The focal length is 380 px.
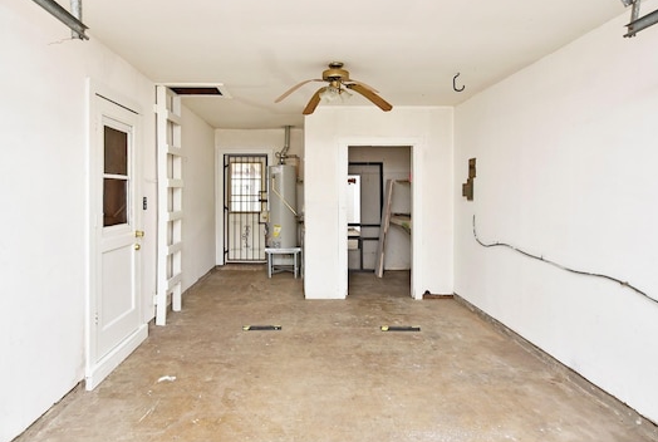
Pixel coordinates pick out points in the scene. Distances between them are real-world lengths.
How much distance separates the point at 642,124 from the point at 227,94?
133 inches

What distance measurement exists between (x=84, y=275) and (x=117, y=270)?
1.37 feet

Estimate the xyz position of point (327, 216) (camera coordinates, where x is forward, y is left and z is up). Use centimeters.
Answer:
(465, 4, 6)

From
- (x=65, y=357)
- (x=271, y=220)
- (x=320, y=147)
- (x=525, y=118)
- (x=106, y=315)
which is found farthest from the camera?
(x=271, y=220)

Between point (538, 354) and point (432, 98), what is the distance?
105 inches

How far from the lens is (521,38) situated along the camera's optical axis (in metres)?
2.58

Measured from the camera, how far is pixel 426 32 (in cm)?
243

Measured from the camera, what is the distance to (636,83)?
2.22 m

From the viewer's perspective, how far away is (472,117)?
4.16 m

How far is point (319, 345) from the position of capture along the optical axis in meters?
3.27

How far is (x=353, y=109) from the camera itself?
4514mm

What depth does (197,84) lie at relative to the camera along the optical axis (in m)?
3.48

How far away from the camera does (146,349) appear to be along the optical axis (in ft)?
10.1

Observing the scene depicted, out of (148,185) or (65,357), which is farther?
(148,185)

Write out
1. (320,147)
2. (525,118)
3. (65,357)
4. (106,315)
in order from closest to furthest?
(65,357) < (106,315) < (525,118) < (320,147)

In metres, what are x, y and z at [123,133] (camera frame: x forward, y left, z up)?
(2.87, 1.64, 0.70)

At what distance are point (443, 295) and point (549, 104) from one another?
256 centimetres

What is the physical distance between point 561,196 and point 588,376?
46.9 inches

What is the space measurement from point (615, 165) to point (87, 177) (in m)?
3.27

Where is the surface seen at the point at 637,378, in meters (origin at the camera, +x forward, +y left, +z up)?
(2.27, -1.69, -0.86)

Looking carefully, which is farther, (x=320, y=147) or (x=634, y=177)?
(x=320, y=147)

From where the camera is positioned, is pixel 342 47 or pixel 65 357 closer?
pixel 65 357

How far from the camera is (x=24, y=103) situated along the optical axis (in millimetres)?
1808
